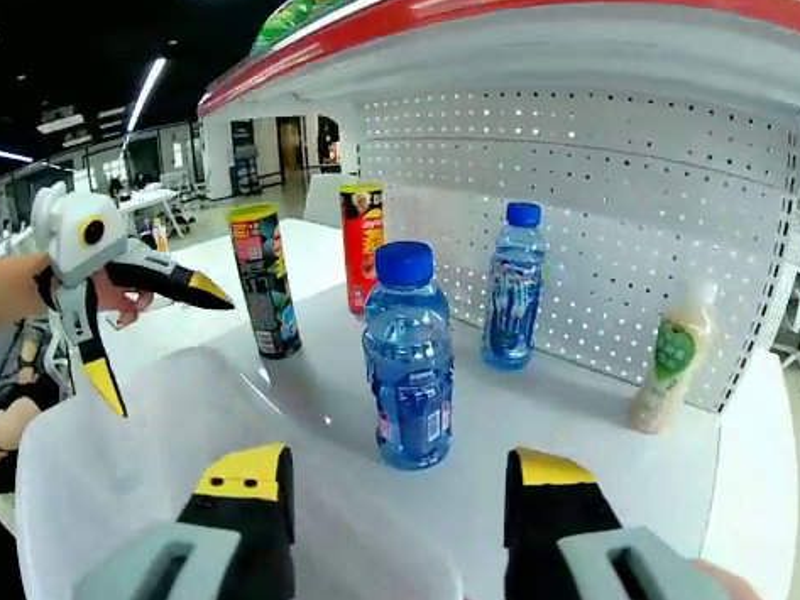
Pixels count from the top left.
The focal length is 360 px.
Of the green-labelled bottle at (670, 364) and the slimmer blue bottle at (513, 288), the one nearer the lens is the green-labelled bottle.
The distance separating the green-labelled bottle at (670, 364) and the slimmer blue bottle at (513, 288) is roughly 19.6 centimetres.
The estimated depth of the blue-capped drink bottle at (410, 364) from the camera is 24.6 centimetres.
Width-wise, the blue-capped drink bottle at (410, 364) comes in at 6.4 centimetres.
